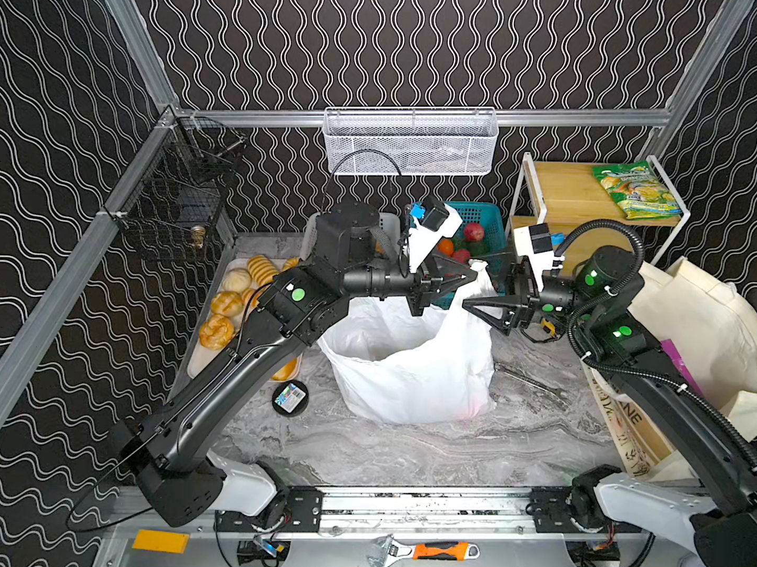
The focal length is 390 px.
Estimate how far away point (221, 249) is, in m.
1.248
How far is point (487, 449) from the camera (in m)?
0.838
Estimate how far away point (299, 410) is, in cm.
87.2
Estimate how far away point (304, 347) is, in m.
0.460
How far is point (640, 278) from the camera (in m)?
0.498
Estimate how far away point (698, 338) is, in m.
0.792
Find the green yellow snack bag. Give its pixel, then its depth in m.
(640, 194), 0.800 m
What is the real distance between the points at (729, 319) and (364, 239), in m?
0.765
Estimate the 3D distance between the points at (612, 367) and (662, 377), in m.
0.054
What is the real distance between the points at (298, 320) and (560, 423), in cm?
70.2
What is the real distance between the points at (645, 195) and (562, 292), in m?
0.409
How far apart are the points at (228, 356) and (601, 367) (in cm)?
47.8
